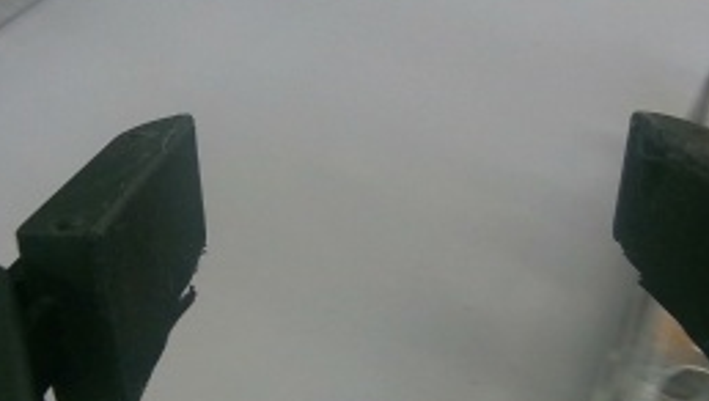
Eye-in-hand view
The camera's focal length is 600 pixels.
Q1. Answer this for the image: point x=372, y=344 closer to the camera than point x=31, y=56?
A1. Yes.

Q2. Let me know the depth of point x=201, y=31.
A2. 33.8 cm.

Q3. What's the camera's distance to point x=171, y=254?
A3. 8.9 cm.

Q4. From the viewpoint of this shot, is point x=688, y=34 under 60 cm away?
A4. Yes.

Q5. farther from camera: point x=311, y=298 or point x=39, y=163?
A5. Point x=39, y=163.

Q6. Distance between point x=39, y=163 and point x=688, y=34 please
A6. 34.3 cm.

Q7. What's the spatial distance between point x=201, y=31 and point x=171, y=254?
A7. 27.7 cm.

